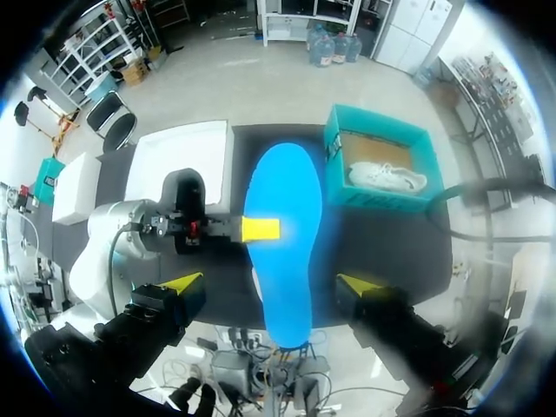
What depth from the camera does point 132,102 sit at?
1.713 meters

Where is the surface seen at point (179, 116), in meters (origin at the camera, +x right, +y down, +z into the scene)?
(-0.982, -0.980, 1.586)

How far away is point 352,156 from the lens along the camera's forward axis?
590 millimetres

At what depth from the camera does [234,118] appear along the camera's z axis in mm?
1547

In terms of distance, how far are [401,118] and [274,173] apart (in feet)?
7.370

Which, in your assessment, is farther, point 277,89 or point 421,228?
point 277,89

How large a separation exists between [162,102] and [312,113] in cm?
175.8

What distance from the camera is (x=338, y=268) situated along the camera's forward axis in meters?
0.525

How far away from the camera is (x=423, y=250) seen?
521 millimetres

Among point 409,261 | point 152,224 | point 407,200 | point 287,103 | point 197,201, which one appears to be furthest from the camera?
point 287,103

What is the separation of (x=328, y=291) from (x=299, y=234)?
0.415 meters

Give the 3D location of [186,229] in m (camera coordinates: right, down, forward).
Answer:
(-0.097, 0.023, 0.191)

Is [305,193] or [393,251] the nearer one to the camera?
[305,193]

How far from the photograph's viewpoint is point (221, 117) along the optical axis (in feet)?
5.101

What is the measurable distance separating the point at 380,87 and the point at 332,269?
7.848 feet

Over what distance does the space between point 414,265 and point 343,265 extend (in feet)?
1.030

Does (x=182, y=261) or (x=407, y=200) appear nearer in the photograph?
(x=407, y=200)

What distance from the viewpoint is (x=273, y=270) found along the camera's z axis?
0.640ft

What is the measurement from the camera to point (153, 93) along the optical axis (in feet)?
5.637

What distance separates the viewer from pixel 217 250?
0.545 m

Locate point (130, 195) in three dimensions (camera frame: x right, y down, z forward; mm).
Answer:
(-483, -46, 491)

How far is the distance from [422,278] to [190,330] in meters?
1.584

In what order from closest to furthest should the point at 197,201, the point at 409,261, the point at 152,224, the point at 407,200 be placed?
the point at 152,224, the point at 197,201, the point at 407,200, the point at 409,261
